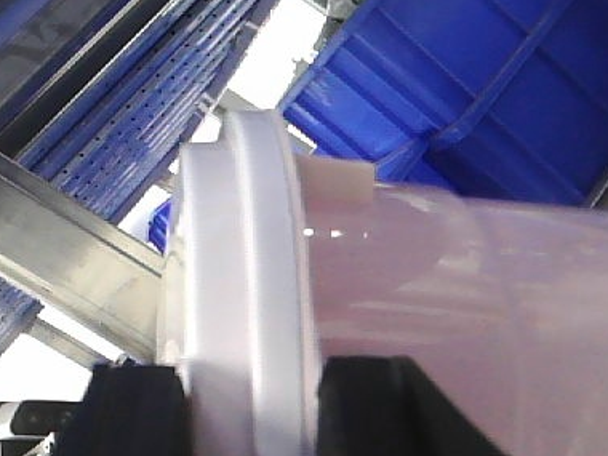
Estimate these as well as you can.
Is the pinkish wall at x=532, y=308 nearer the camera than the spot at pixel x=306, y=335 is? no
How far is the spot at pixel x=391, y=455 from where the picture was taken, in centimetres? about 9.0 cm
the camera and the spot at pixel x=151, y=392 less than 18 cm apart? yes
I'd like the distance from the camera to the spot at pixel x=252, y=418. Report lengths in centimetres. about 10.4 cm
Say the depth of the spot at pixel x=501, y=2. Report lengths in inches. about 32.9 in
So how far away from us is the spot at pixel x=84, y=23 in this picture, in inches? about 19.1 in
